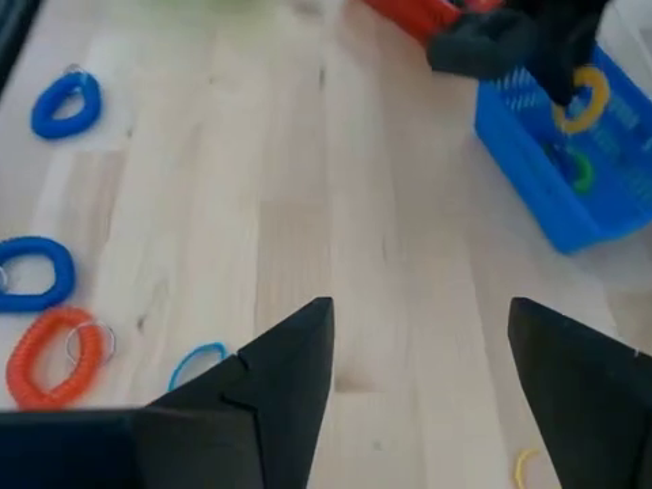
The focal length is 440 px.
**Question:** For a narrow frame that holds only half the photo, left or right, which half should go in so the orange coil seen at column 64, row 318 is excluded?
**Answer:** right

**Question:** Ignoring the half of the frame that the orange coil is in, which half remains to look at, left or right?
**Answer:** right

